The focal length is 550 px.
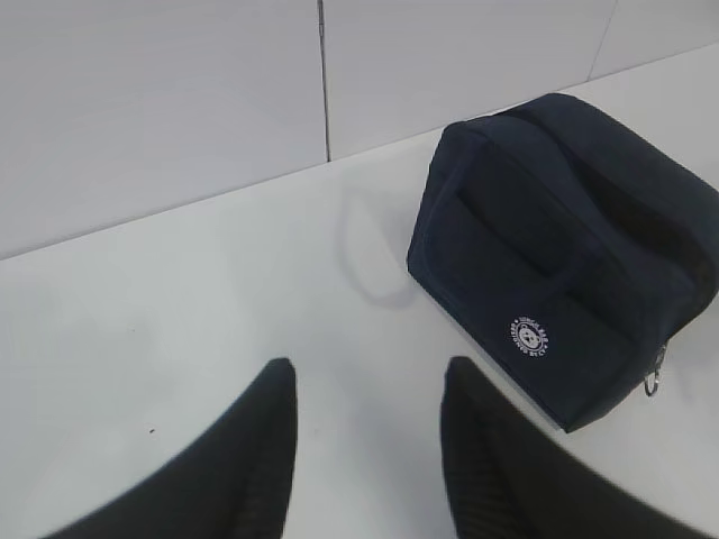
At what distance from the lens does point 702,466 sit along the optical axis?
437mm

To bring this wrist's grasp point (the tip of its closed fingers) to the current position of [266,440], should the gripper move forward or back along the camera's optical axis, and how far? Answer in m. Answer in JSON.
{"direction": "back", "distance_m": 0.031}

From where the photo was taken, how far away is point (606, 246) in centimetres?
34.6

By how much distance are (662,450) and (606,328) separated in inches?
6.17

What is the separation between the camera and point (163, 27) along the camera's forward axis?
1.505 ft

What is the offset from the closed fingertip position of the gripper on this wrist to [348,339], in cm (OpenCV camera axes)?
(-1.2, 5.0, 39.0)

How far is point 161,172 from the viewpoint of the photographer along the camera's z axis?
22.28 inches

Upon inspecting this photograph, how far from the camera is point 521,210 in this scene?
0.384 m

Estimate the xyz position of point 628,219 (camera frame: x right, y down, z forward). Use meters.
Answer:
(0.186, -0.022, 0.386)

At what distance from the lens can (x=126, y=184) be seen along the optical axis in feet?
1.834

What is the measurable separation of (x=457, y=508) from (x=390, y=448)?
0.356m

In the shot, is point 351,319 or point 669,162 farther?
point 351,319

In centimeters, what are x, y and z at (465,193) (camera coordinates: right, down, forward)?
(8.1, -4.4, 42.4)

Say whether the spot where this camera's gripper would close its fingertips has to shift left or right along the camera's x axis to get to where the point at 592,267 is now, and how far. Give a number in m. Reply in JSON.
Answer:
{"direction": "right", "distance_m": 0.145}

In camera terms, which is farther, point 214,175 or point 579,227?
point 214,175

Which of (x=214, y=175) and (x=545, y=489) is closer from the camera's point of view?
(x=545, y=489)

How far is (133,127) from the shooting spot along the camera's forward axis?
514mm

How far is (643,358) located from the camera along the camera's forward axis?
1.199ft

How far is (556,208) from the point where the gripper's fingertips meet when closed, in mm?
276

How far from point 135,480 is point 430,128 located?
503mm

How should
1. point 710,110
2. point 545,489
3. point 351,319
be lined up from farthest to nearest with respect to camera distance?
point 710,110 > point 351,319 > point 545,489

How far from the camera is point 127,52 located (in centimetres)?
46.0

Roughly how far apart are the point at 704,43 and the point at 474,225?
25.86 inches

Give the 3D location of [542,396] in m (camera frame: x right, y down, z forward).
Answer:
(0.147, 0.118, 0.449)

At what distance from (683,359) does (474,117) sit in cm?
37.9

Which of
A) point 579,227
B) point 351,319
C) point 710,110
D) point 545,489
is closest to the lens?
point 545,489

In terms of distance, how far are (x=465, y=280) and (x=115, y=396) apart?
313 mm
